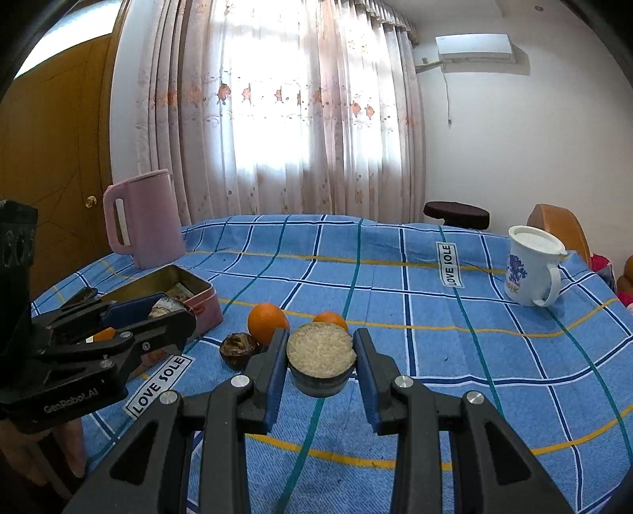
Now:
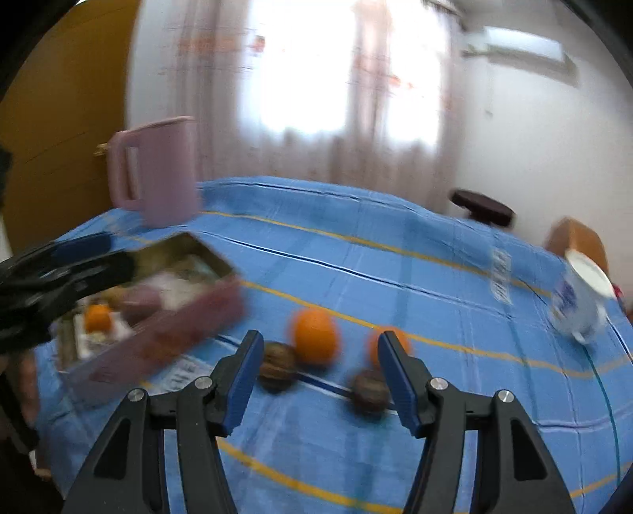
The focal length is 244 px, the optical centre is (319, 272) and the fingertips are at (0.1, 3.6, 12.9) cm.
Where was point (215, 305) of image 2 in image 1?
[197, 315]
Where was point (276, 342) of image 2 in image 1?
[241, 332]
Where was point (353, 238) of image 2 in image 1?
[310, 256]
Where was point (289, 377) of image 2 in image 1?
[247, 354]
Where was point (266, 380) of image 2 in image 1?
[227, 358]
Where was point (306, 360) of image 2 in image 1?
[263, 343]
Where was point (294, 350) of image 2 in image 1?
[250, 334]
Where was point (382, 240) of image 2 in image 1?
[335, 254]
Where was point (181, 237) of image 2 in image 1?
[166, 269]
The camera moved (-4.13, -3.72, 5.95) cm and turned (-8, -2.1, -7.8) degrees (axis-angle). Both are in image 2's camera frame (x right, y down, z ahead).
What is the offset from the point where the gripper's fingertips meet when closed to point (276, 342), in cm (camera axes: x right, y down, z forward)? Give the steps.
Match in image 1: (241, 332)
Lens distortion: small
Without the rotation = (241, 332) rotated by (8, 2.1, 7.8) degrees = (247, 286)
Parallax in y = 286 - 342 = -56 px
Pixels from centre = 286 - 272 = 14 px
Depth = (focal length · move down - pixels from centre · move ahead) / parallax = (244 · (-3.72) - 14 · 5.95) / (-56) = (-907.68 - 83.3) / (-56) = -990.98 / (-56) = 17.7 cm
Right of the camera ≈ -3.3 cm
Down from the camera ≈ 5.4 cm
Offset = (right, down, depth) - fingertips = (-3.3, 5.4, 17.7) - (0.1, 3.6, 12.9) = (-3.4, 1.8, 4.8) cm
Would the fingertips close on that exact spot? no
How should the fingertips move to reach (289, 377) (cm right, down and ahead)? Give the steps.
Match in image 1: (247, 354)
Lens distortion: small
Without the rotation = (247, 354) rotated by (8, 2.1, 7.8) degrees = (251, 308)
Parallax in y = 308 - 377 = -69 px
Pixels from centre = 308 - 272 = 36 px
Depth = (focal length · move down - pixels from centre · move ahead) / parallax = (244 · (-3.72) - 36 · 5.95) / (-69) = (-907.68 - 214.2) / (-69) = -1121.88 / (-69) = 16.3 cm
Right of the camera ≈ -2.1 cm
Down from the camera ≈ 7.5 cm
Offset = (right, down, depth) - fingertips = (-2.1, 7.5, 16.3) - (0.1, 3.6, 12.9) = (-2.2, 3.9, 3.4) cm
Would the fingertips close on that exact spot? no
